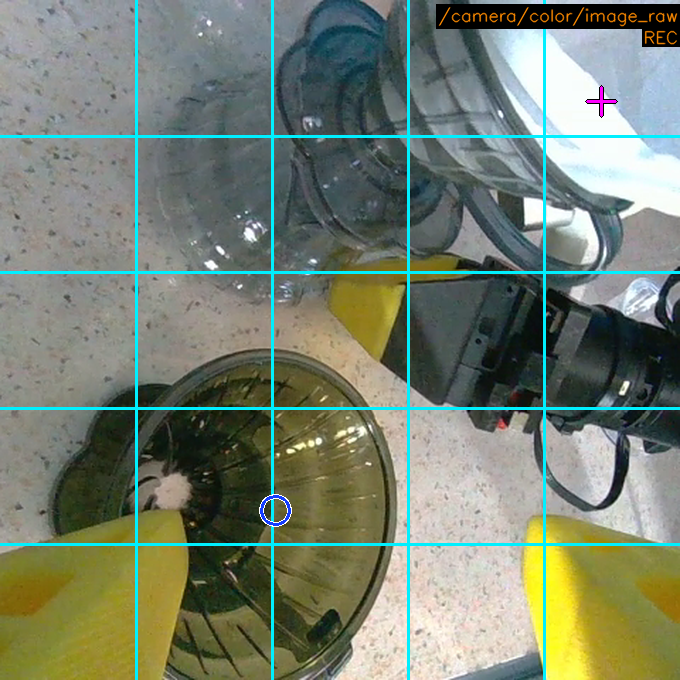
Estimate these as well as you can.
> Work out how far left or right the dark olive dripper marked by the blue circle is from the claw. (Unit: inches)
1.2 to the left
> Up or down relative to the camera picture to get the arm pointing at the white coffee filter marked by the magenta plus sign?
up
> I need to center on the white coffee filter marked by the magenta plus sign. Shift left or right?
right
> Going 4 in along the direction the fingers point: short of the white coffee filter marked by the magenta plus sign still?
nope
